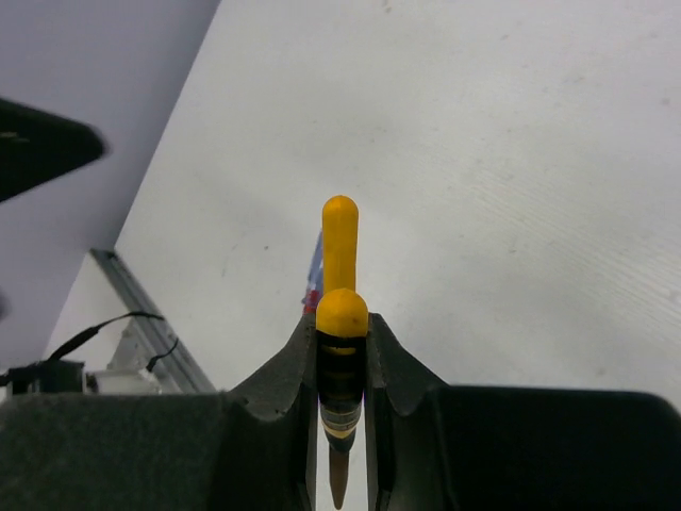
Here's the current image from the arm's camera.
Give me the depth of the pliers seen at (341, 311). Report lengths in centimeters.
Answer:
12.1 cm
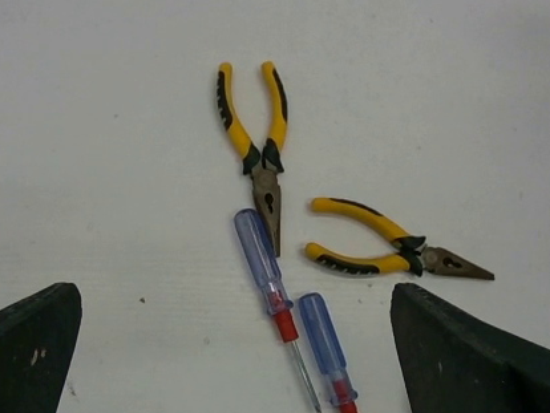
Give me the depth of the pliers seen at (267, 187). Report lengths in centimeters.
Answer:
40.0 cm
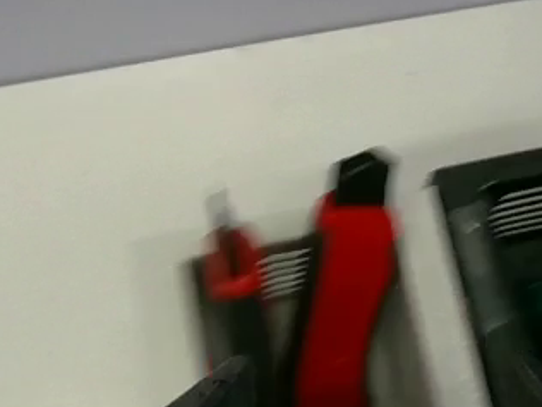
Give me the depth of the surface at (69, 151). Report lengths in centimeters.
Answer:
39.5 cm
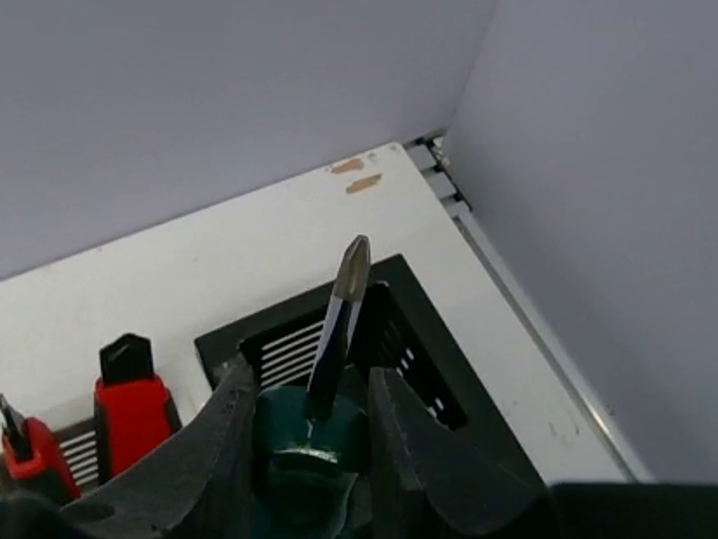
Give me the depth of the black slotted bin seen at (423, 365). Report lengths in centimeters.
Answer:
31.6 cm
